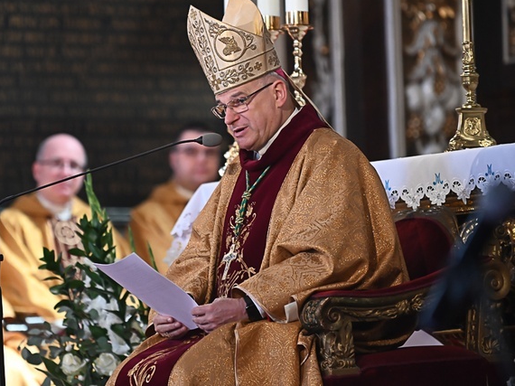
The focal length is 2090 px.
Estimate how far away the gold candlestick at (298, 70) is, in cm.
858.8
